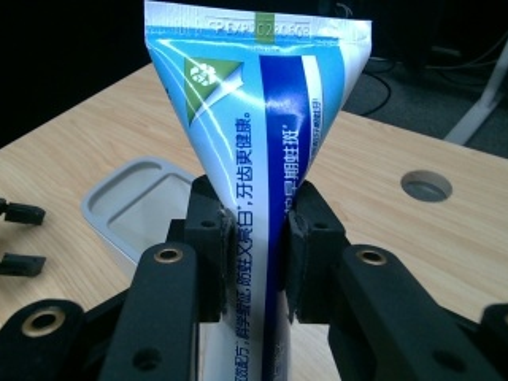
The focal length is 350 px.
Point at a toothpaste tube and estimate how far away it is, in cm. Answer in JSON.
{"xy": [257, 70], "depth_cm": 8.0}
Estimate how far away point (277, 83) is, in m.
0.08
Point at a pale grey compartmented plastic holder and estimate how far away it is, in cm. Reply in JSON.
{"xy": [132, 203], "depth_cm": 26.3}
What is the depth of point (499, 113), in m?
1.39
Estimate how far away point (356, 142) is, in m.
0.43
